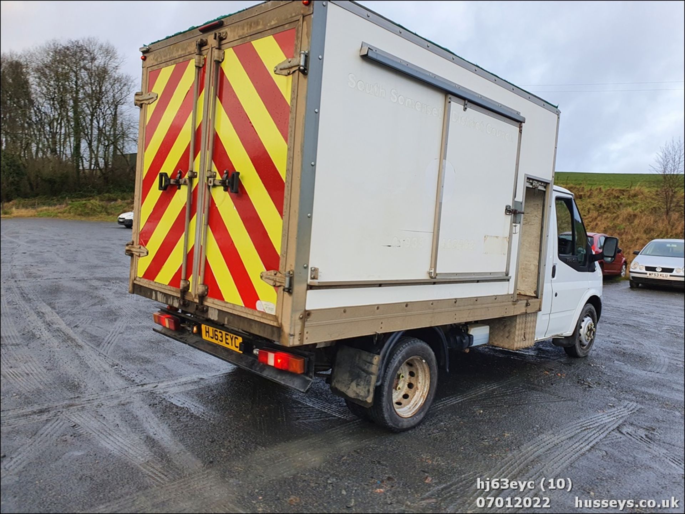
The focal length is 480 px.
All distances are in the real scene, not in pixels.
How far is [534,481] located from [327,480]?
1.47m

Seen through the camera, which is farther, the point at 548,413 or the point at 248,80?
the point at 548,413

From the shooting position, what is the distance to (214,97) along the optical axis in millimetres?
3846

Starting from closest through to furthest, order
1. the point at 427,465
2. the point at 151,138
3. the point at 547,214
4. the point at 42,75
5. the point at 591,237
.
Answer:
the point at 42,75 → the point at 427,465 → the point at 151,138 → the point at 547,214 → the point at 591,237

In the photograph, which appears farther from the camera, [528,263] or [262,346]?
[528,263]

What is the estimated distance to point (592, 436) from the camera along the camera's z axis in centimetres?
424

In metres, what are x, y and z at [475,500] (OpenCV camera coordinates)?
(0.86, 1.58, 3.13)

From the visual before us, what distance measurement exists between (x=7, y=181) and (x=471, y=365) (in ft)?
18.2

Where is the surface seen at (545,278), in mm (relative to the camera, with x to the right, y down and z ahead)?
(2393, 256, 5684)

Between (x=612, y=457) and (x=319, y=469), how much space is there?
235cm

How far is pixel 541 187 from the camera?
549 centimetres

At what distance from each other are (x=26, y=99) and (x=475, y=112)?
3438mm

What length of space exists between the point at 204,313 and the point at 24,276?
1.52m

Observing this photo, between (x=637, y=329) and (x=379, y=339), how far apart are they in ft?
23.5

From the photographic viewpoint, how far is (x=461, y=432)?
4.16m

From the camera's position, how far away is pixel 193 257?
158 inches

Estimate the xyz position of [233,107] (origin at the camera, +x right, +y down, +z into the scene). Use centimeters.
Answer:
(-84, -115, 370)

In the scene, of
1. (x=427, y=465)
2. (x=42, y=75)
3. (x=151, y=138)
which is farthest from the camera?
(x=151, y=138)

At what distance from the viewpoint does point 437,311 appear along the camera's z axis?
4207 millimetres

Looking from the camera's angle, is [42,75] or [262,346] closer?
[42,75]

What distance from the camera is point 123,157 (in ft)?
18.9

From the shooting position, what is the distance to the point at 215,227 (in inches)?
151

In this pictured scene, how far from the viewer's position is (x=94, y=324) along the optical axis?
6590 mm
